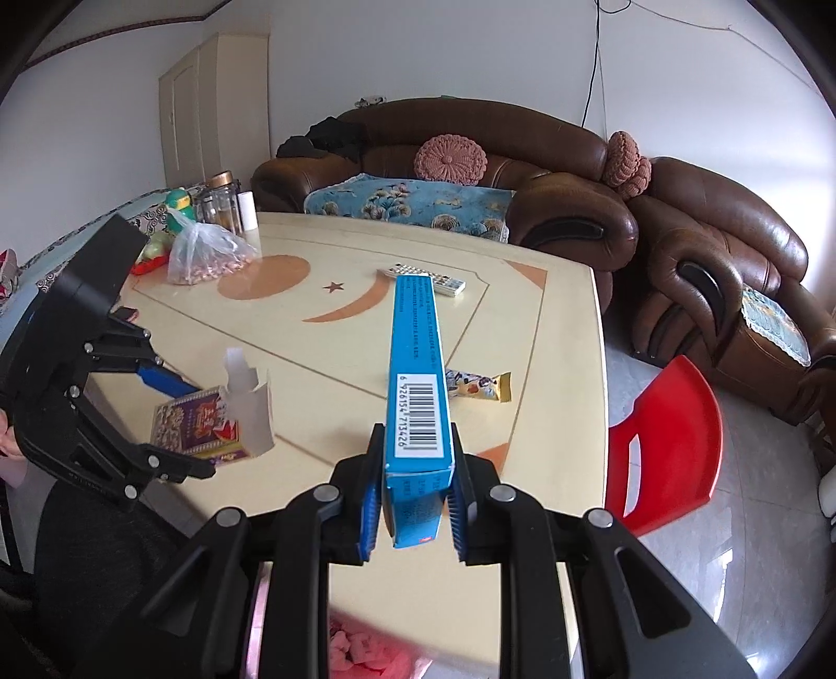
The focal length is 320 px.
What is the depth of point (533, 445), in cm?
30.9
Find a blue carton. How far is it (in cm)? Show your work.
Position in the image: (419, 437)
Opposite edges: (387, 411), (448, 411)
Size in pixels = 448 − 387 = 61 px
Real size ≈ 1.7 cm
Depth = focal length × real size ÷ size in pixels = 320 × 1.7 ÷ 61 = 8.9 cm
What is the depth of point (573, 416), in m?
0.34
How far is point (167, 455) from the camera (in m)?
0.14
